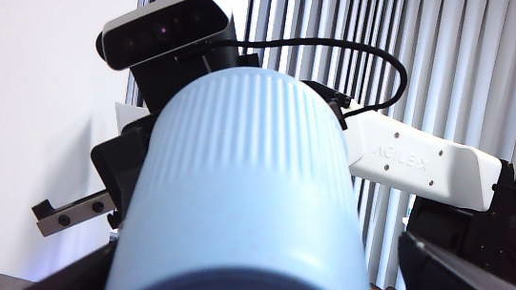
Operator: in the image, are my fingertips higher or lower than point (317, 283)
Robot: higher
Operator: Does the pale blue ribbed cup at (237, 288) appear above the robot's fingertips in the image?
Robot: no
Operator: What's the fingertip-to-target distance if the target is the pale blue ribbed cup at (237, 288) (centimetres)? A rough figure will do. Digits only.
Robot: 5
